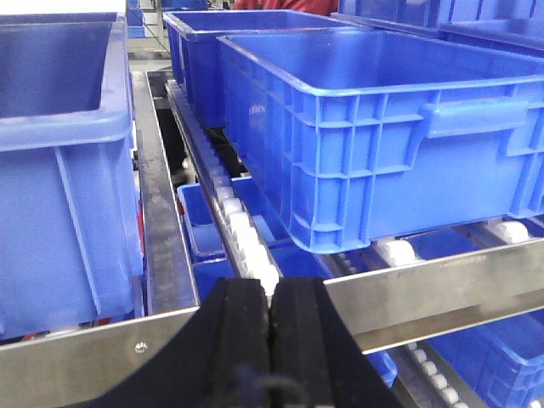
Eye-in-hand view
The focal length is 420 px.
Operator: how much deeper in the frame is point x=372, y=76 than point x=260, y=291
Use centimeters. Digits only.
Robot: 67.9
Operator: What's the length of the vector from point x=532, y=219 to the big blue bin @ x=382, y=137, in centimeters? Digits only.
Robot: 27.2
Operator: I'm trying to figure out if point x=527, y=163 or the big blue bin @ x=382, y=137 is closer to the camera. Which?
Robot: big blue bin @ x=382, y=137
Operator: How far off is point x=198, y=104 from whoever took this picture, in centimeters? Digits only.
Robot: 75.5
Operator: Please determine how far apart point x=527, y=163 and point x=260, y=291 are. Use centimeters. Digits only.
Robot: 44.5
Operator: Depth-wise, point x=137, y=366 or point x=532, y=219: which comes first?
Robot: point x=137, y=366
